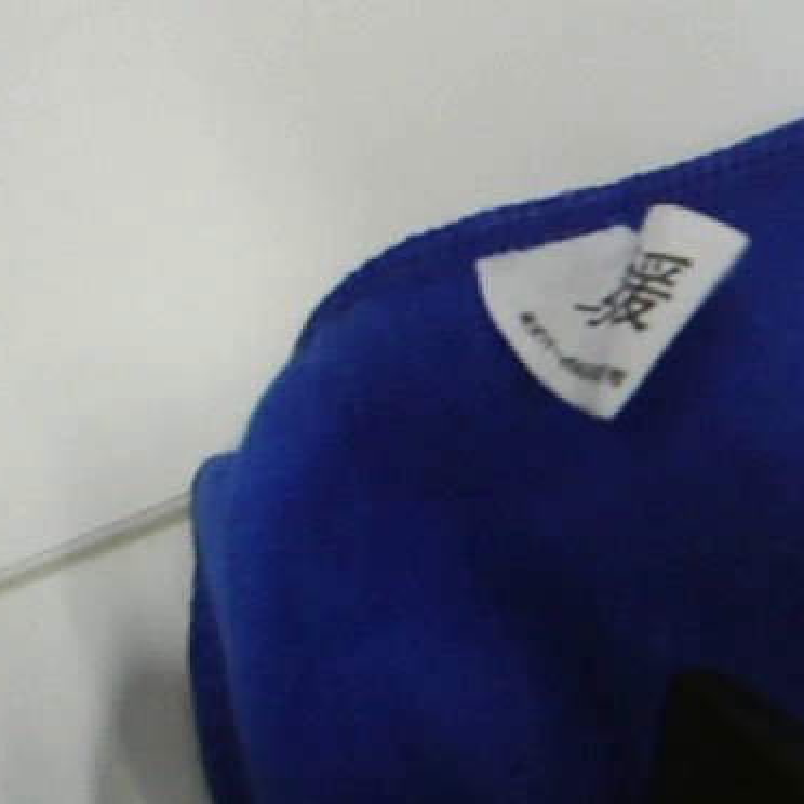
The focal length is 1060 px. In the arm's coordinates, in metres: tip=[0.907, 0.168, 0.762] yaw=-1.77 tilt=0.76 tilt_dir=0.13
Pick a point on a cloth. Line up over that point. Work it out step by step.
Cloth: pixel (537, 692)
Going straight down, the gripper lands at: (343, 761)
Offset right in the image ≈ 0.024 m
Offset up in the image ≈ 0.009 m
Image right, in the arm's axes = (cos(yaw), sin(yaw)) = (cos(-1.77), sin(-1.77)) = (-0.198, -0.980)
Image up, in the arm's axes = (-sin(yaw), cos(yaw)) = (0.980, -0.198)
Move = offset right × image right + offset up × image up = 0.024 × (-0.198, -0.980) + 0.009 × (0.980, -0.198) = (0.004, -0.025) m
New position = tip + move = (0.907, 0.168) + (0.004, -0.025) = (0.911, 0.143) m
Distance to move = √(0.004² + (-0.025)²) = 0.025 m
Lined up before the move (within 0.02 m)? 0.025 ≥ 0.02, so no
